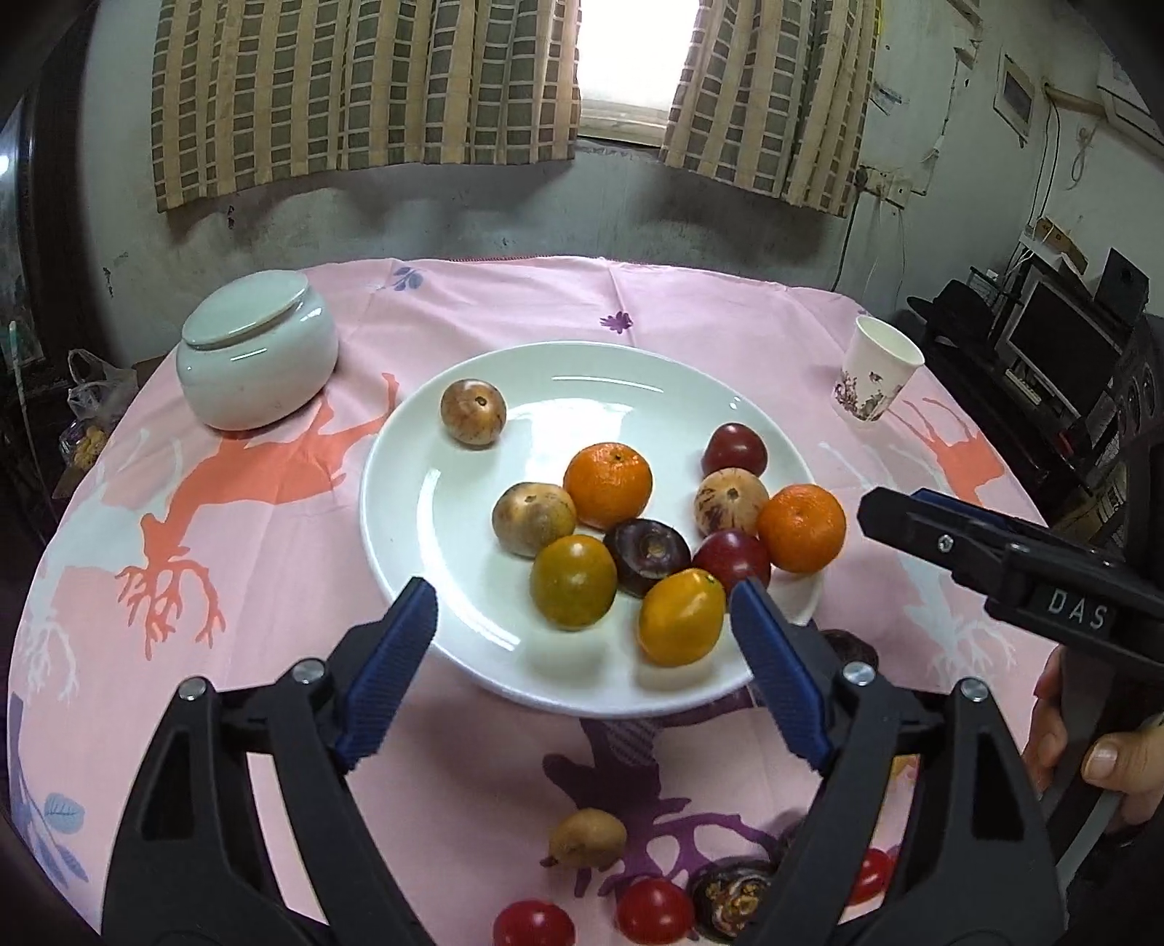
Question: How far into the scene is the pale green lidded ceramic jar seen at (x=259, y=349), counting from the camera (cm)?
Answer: 23.1 centimeters.

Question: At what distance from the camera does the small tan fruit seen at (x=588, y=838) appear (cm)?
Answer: 11.8 centimeters.

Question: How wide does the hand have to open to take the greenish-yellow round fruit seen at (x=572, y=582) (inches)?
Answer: 1.5 inches.

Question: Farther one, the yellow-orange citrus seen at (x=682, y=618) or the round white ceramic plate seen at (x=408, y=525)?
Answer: The round white ceramic plate.

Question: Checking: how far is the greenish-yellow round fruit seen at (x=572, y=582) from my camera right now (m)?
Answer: 0.179 meters.

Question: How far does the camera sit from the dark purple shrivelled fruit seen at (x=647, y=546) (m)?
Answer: 0.206 meters.

